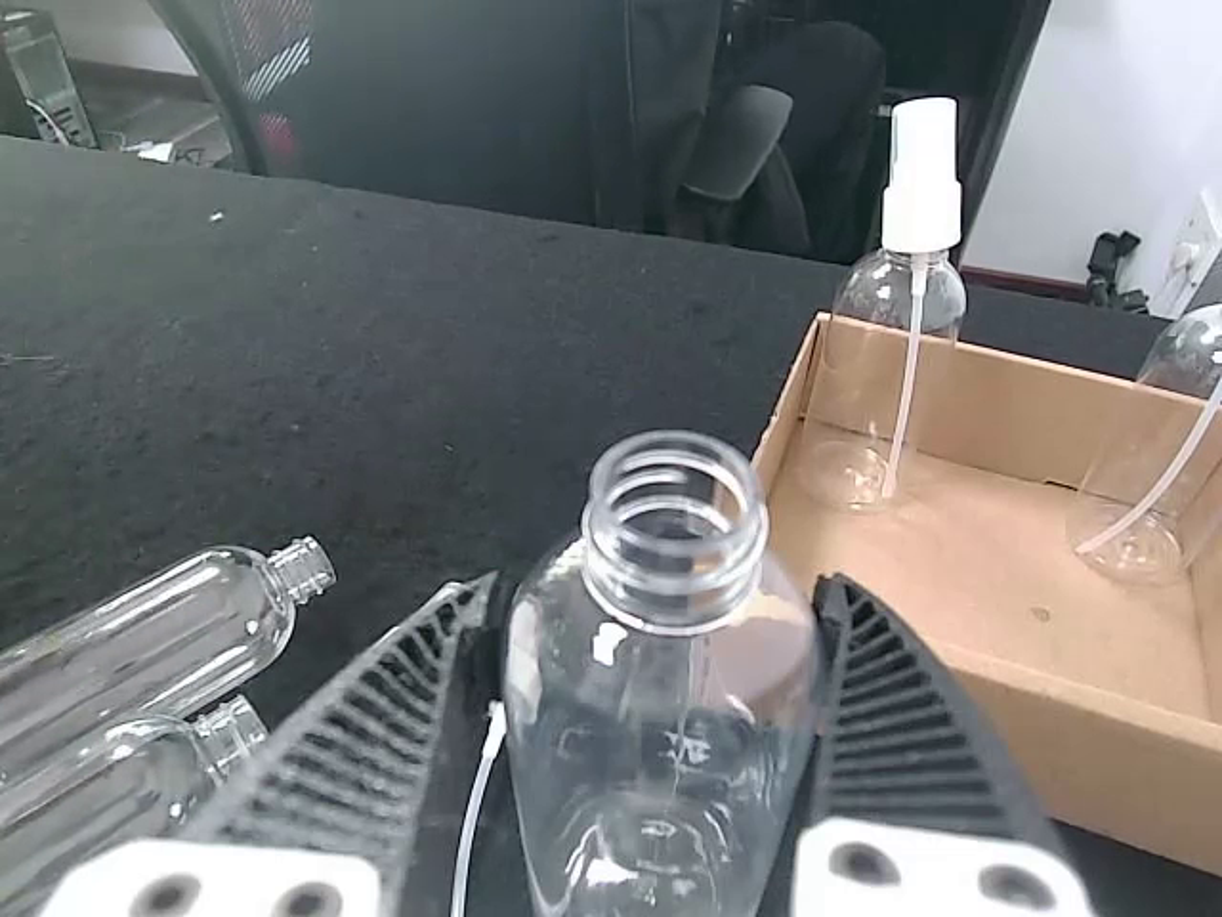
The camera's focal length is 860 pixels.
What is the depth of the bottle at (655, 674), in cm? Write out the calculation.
Actual size: about 4.1 cm
Opposite edges: (505, 674), (820, 674)
Apparent size = 820 - 505 = 315 px
Distance = focal length * actual size / apparent size = 860 * 4.1 / 315 = 11.2 cm
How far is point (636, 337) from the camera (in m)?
0.39
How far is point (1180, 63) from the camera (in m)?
1.16
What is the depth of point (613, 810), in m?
0.11
